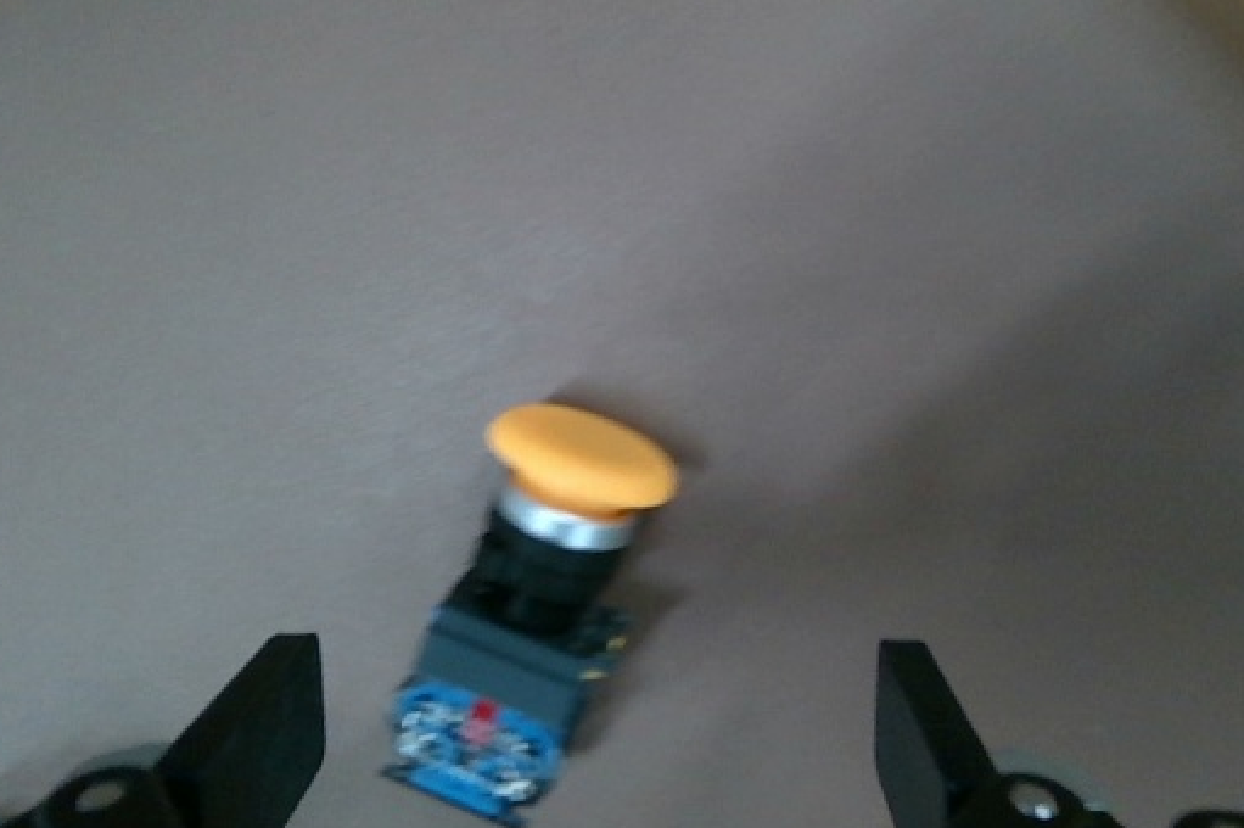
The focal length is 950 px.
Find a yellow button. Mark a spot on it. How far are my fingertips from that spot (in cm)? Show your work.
Where the fingertips would meet: at (608, 658), depth: about 16.4 cm
Yellow button: at (575, 459), depth: about 18.6 cm
Forward = object depth - fingertip depth = 18.6 - 16.4 = 2.2 cm
Right of the fingertips: about -0.8 cm
Down from the fingertips: about -3.2 cm
Straight-line distance = sqrt(forward^2 + right^2 + down^2) = sqrt(2.2^2 + (-0.8)^2 + (-3.2)^2) = 4.0 cm
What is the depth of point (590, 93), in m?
0.21
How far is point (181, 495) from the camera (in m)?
0.23
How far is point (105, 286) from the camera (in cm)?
22.6
